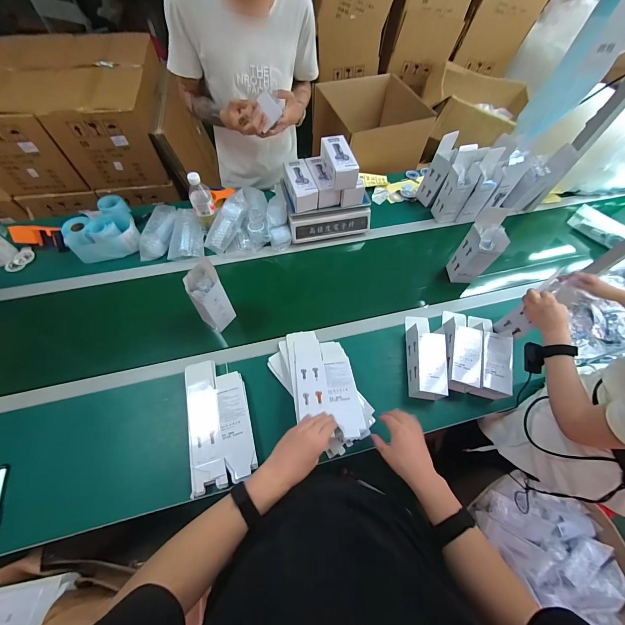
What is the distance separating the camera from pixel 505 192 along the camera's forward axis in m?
0.96

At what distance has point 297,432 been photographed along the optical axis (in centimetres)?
51.5

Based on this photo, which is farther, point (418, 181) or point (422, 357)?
point (418, 181)

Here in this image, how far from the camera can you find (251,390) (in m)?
0.73

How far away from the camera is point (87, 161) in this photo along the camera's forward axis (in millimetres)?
1311

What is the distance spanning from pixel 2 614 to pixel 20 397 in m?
0.46

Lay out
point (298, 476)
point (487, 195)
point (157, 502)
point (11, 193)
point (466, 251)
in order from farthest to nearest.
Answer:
point (11, 193) > point (487, 195) > point (466, 251) > point (157, 502) > point (298, 476)

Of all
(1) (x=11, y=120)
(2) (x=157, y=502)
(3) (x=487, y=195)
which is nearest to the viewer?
(2) (x=157, y=502)

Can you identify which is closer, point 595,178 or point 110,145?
point 595,178

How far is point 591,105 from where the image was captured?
0.85m

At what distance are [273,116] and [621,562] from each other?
168.7 cm

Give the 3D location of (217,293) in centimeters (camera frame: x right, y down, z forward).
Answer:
(-23.9, -4.7, 70.1)

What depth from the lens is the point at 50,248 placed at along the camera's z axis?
925 millimetres

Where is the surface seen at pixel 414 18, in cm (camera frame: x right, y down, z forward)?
(61.0, -176.0, 167.3)

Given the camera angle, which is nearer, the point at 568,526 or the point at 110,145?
the point at 568,526

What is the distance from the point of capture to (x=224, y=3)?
67.3cm

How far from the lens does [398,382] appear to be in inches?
30.00

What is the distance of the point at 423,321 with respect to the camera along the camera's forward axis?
84.2cm

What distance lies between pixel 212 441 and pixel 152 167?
1393mm

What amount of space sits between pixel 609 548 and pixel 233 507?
121.2cm

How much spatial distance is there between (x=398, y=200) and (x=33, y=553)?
147.4 centimetres

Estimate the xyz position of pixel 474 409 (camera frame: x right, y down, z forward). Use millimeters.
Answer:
(430, 256, 739)

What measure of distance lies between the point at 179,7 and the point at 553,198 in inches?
55.16
